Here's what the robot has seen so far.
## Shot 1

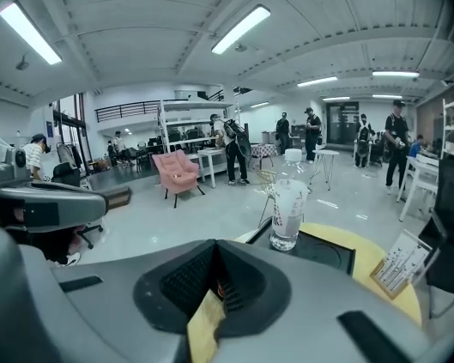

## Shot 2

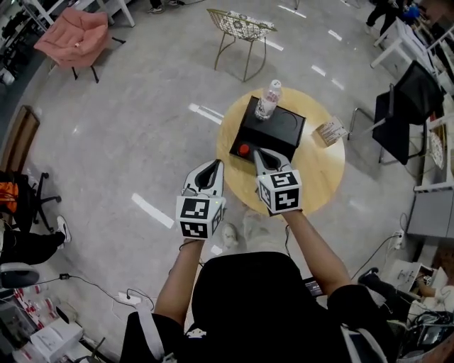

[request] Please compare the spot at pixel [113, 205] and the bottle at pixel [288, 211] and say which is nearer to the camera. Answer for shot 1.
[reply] bottle at pixel [288, 211]
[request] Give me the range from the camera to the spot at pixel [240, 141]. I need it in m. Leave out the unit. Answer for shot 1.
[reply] 2.22
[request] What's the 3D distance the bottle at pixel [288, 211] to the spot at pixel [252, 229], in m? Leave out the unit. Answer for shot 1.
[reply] 1.37
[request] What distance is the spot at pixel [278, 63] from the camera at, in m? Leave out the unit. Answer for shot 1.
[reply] 2.33
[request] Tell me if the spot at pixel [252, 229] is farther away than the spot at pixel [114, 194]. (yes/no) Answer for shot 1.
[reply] no
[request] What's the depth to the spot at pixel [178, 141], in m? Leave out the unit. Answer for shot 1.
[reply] 2.61
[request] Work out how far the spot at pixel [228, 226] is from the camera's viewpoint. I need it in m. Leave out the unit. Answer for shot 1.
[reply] 1.57
